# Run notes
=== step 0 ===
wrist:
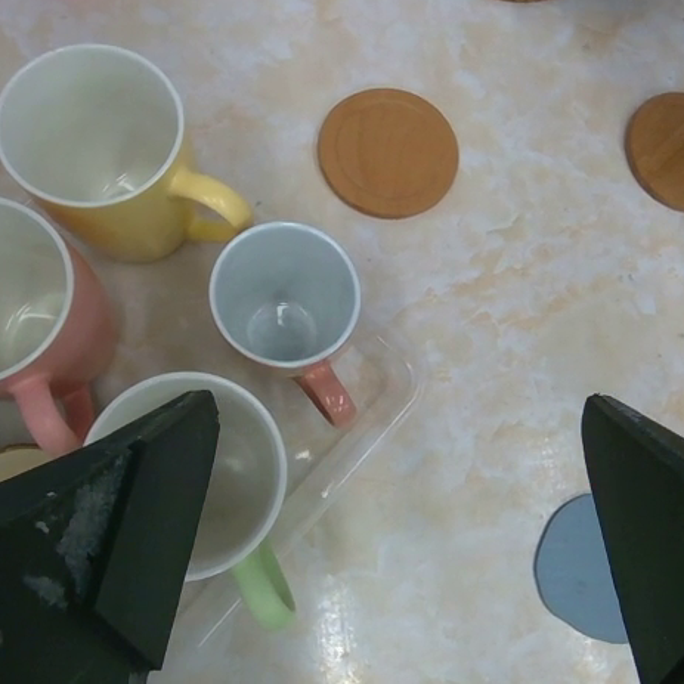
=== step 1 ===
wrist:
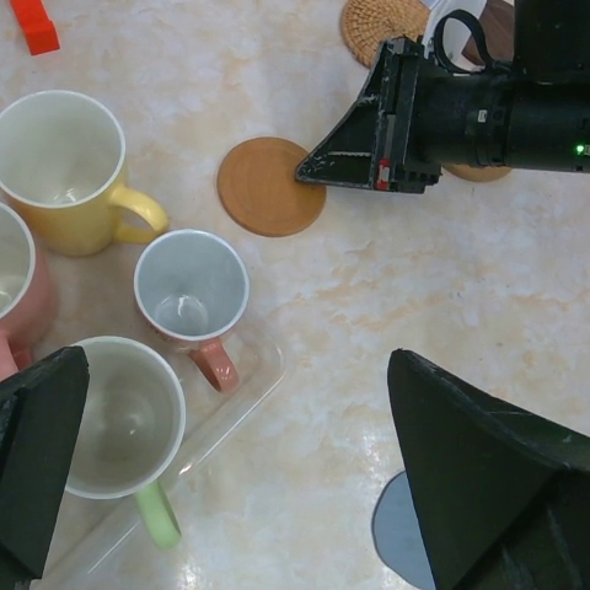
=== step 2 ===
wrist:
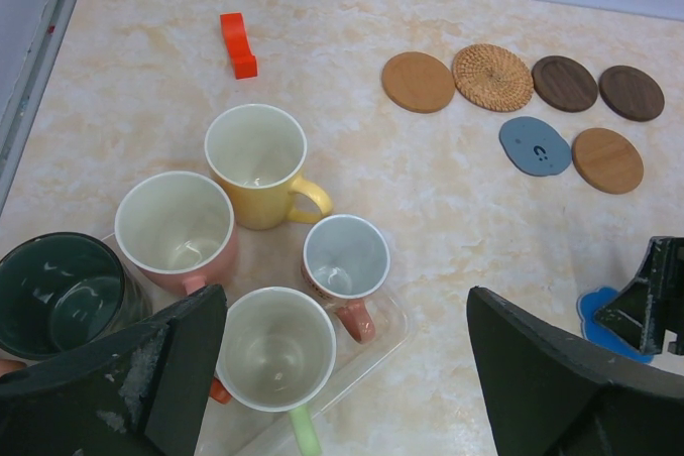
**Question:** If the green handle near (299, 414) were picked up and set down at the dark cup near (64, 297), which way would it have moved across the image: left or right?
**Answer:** Left

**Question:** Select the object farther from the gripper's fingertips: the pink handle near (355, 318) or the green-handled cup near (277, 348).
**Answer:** The green-handled cup

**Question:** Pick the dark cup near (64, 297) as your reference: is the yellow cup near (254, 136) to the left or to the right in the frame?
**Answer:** Right

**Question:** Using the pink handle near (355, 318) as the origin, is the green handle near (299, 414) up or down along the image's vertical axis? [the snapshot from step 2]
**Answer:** Down

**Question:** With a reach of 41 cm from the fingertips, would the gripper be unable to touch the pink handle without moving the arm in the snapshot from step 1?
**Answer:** No

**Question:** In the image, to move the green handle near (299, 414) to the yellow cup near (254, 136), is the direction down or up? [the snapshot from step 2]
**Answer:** Up

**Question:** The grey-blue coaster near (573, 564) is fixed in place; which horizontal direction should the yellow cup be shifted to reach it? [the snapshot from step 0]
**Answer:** Right

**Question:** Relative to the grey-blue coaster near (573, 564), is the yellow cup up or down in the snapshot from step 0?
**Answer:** Up

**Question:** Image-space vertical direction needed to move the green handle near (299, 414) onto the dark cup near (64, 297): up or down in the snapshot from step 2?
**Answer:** Up

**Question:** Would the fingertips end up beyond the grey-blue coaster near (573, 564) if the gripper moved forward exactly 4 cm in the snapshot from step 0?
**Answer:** No

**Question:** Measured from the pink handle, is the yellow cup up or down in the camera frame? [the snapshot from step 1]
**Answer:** Up

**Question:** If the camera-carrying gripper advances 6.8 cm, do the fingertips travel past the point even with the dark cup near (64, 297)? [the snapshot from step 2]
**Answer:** No

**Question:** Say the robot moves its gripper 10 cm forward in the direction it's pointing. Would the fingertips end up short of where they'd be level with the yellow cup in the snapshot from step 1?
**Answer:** Yes

